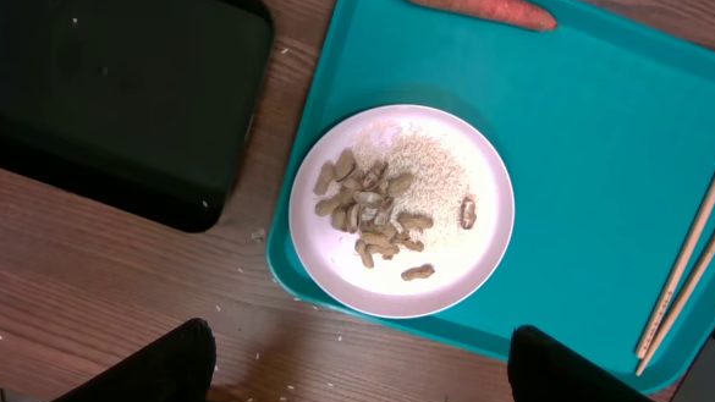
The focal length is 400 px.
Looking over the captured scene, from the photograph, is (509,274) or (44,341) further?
(44,341)

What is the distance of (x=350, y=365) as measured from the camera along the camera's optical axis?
1.300 ft

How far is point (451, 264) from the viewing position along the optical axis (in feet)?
1.163

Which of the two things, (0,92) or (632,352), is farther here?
(632,352)

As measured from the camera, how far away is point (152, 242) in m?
0.364

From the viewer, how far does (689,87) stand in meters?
0.314

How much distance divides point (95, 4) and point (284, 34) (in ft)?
0.482

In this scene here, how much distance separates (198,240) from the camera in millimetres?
363

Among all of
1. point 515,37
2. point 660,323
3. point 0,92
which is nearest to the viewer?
point 515,37

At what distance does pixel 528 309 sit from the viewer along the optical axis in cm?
37.2

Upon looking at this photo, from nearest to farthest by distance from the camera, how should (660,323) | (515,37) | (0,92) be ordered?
(515,37), (0,92), (660,323)

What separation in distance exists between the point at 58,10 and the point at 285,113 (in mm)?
191

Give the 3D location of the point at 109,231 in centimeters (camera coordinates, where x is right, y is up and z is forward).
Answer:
(-22.6, -2.8, 36.2)

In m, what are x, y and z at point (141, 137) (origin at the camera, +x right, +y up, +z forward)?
(-0.182, 0.053, 0.335)

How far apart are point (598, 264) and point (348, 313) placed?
0.233 metres

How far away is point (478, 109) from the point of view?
0.323 meters

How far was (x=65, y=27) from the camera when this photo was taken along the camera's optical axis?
313 mm

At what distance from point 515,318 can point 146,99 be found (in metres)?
0.381

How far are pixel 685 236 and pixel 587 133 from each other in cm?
13.7

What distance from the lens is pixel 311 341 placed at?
1.277ft

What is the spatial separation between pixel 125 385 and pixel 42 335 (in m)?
0.442

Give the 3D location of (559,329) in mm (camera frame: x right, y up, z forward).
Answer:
(194, -124, 377)
